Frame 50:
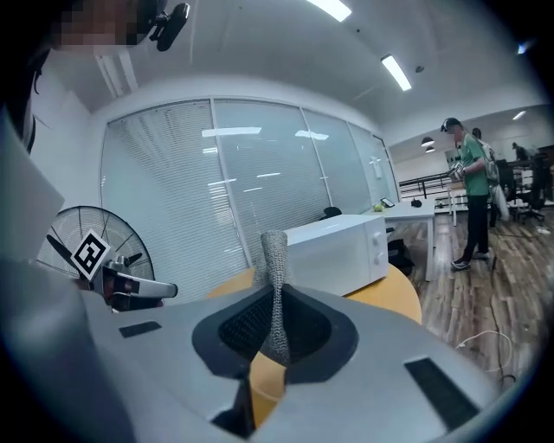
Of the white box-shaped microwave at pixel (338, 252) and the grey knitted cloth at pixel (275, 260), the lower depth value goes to the grey knitted cloth.
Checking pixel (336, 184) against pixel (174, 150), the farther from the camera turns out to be pixel (336, 184).
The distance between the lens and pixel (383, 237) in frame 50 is 0.391m.
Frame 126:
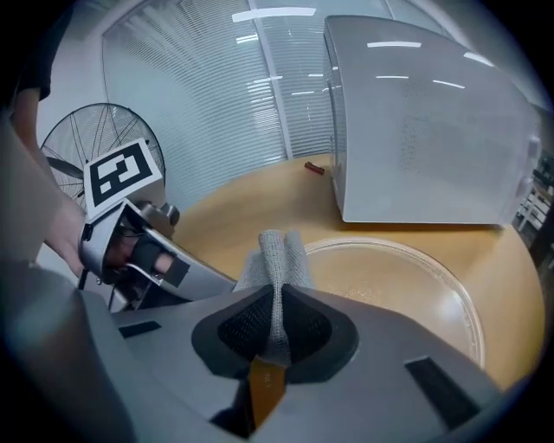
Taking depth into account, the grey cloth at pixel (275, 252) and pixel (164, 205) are 0.126m apart.
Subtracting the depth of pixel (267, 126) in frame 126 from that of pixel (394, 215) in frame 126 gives -0.496m.
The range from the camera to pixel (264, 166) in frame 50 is 1.156m.
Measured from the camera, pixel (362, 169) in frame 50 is 1.922m away.
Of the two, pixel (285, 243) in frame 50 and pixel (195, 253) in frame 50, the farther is pixel (195, 253) in frame 50.
